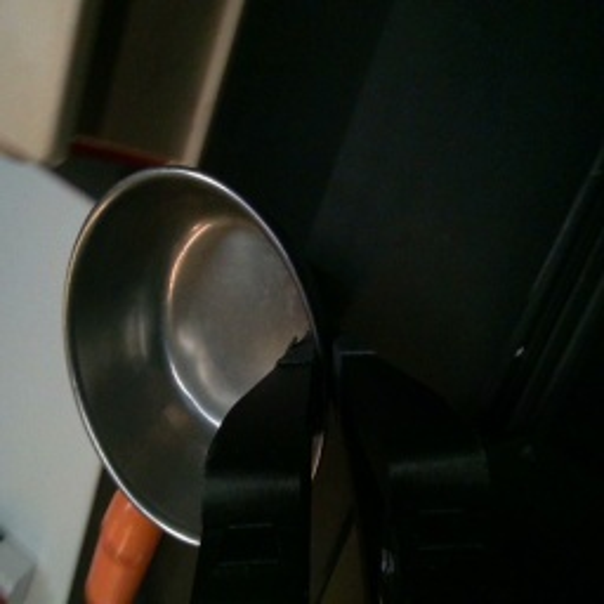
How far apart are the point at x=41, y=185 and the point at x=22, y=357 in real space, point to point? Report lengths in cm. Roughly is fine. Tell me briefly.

Measured point to point, the point at x=41, y=185 and the point at x=22, y=357 are 9 cm apart.

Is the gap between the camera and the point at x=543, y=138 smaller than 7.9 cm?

No

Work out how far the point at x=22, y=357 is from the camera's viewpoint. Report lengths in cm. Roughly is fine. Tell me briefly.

The range from the camera to the point at x=22, y=357 is 25 cm.

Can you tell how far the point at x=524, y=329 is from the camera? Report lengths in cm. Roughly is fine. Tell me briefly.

The distance from the camera to the point at x=524, y=329 is 20 cm.

